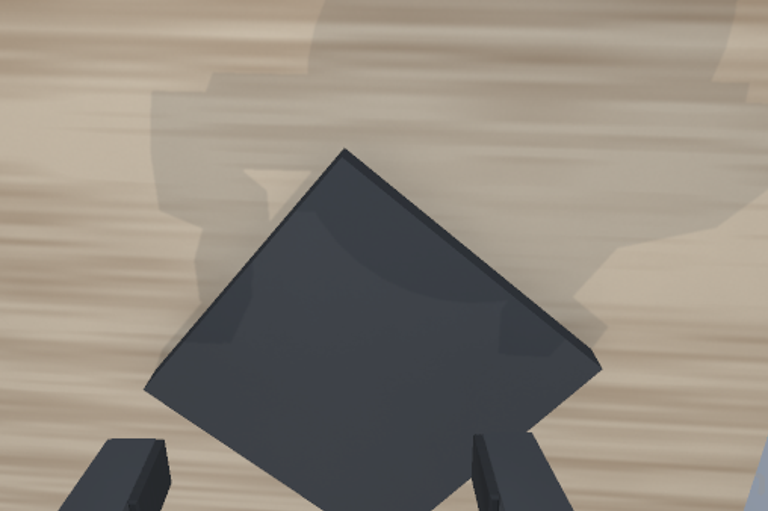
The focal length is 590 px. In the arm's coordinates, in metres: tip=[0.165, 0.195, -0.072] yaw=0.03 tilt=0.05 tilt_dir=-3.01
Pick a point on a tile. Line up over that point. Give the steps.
Tile: at (368, 356)
Where the gripper would land: (329, 389)
Error right in the picture ≈ 0.009 m
Error up in the picture ≈ 0.010 m
Picture right, in the arm's axes = (cos(yaw), sin(yaw)) = (cos(0.03), sin(0.03)) = (1.000, 0.030)
Picture up, in the arm's axes = (-sin(yaw), cos(yaw)) = (-0.030, 1.000)
Move = error right × picture right + error up × picture up = 0.009 × (1.000, 0.030) + 0.010 × (-0.030, 1.000) = (0.009, 0.010) m
New position = tip + move = (0.165, 0.195) + (0.009, 0.010) = (0.174, 0.205) m
Distance to move = √(0.009² + 0.010²) = 0.013 m
Already lined up (within 0.02 m)? 0.013 < 0.02, so yes
